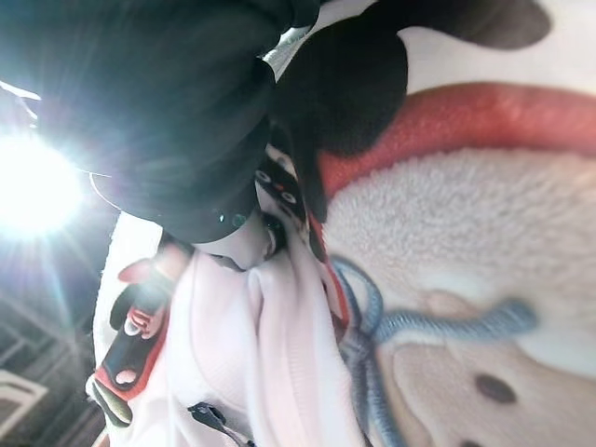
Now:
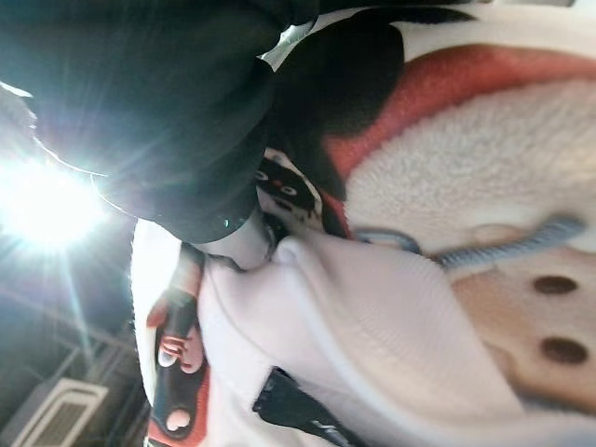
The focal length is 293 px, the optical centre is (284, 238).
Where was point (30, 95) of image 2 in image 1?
on the gripper
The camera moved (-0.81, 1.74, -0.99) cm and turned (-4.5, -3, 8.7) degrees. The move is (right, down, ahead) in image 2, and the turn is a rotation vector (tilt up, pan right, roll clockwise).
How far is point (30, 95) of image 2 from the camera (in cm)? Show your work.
Same point in image 1: it moves with the camera, so can't triangulate
Estimated depth ≈ 6.1 cm
